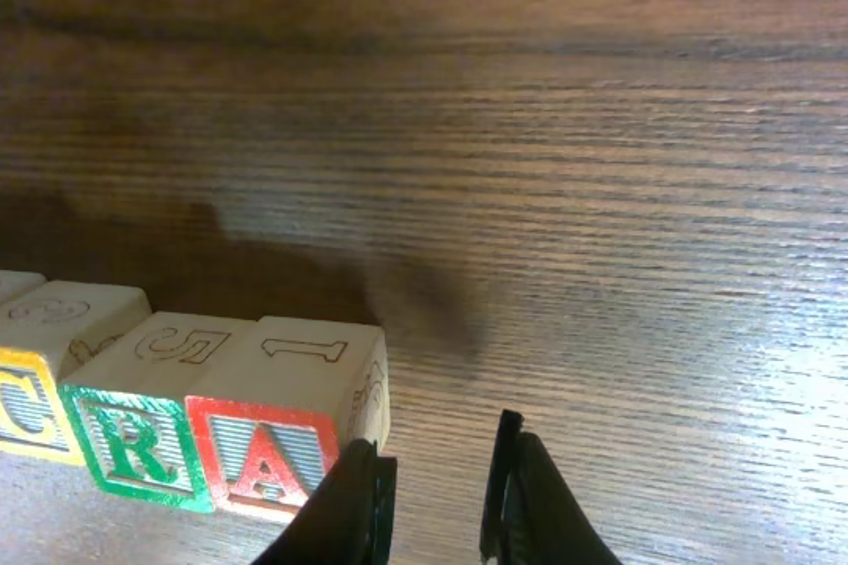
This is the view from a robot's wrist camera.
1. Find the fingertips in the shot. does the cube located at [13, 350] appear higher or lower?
higher
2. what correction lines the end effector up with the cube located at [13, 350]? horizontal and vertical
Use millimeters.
left 79 and up 17
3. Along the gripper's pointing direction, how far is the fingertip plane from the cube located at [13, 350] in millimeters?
13
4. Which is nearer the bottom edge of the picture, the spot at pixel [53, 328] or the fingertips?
the fingertips
